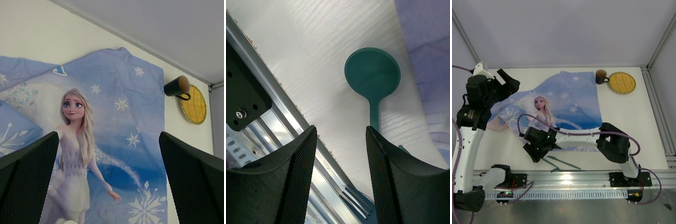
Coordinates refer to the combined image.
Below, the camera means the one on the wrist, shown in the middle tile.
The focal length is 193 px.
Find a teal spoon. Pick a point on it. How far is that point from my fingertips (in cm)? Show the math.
Where the fingertips would meet: pixel (340, 129), depth ≈ 14.9 cm
Teal spoon: pixel (372, 77), depth ≈ 14.2 cm
Ahead = object depth − fingertip depth = 14.2 − 14.9 = -0.7 cm
Right of the fingertips ≈ 2.4 cm
Down from the fingertips ≈ -3.9 cm
Total distance = √(ahead² + right² + down²) = √((-0.7)² + 2.4² + (-3.9)²) = 4.6 cm
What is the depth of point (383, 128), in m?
0.169
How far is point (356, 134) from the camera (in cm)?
18.2
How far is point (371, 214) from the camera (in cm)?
20.8
